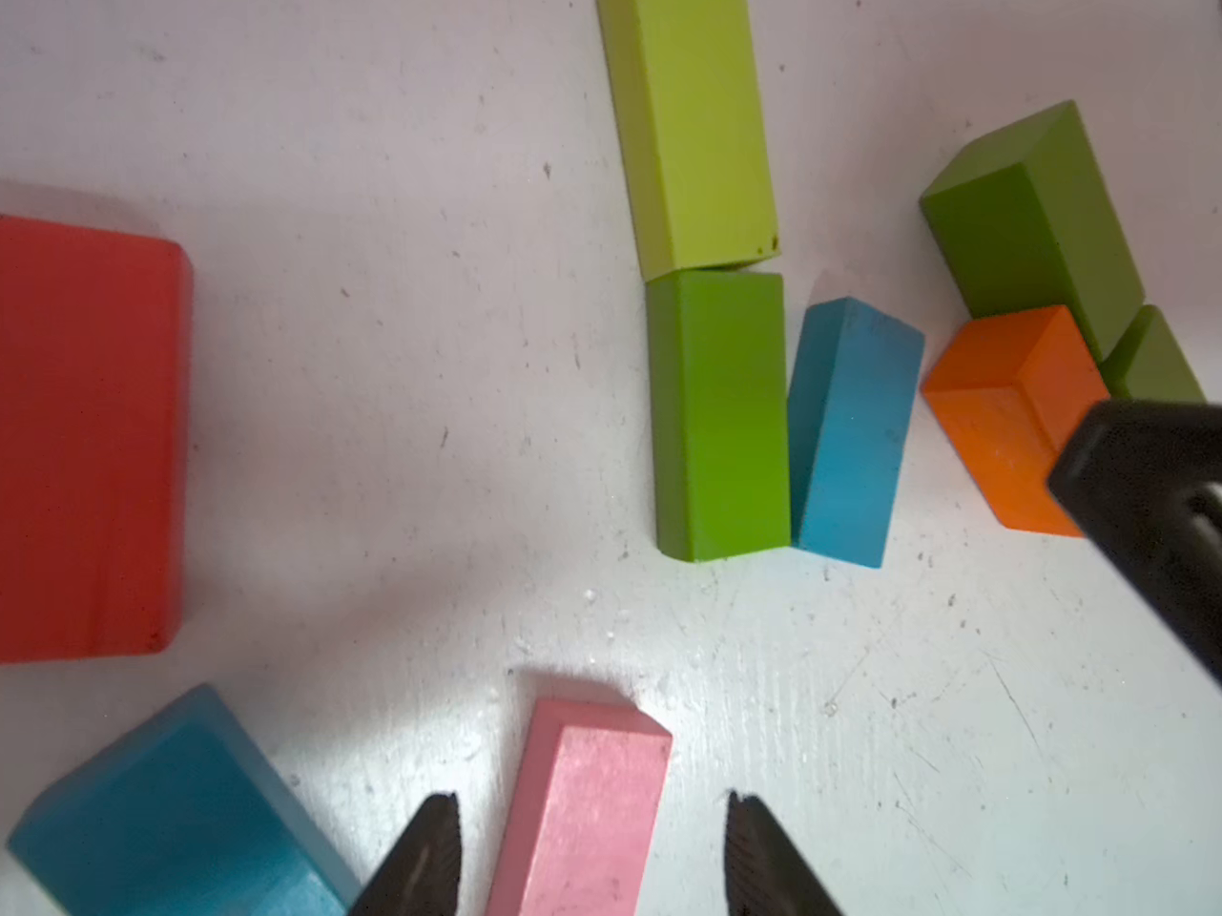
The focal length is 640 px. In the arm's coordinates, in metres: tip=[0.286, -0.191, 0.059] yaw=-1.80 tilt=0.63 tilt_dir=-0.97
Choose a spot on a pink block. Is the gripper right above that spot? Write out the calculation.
Pink block: pixel (571, 880)
Where the gripper would land: (489, 717)
Offset right in the picture ≈ 0.013 m
Offset up in the picture ≈ -0.030 m
Picture right, in the arm's axes = (cos(yaw), sin(yaw)) = (cos(-1.80), sin(-1.80)) = (-0.227, -0.974)
Picture up, in the arm's axes = (-sin(yaw), cos(yaw)) = (0.974, -0.227)
Move = offset right * picture right + offset up * picture up = 0.013 * (-0.227, -0.974) + (-0.030) * (0.974, -0.227) = (-0.032, -0.006) m
Goal = tip + move = (0.286, -0.191) + (-0.032, -0.006) = (0.254, -0.197) m
Distance to move = sqrt((-0.032)^2 + (-0.006)^2) = 0.033 m
Lined up (within 0.02 m)? 0.033 >= 0.02, so no
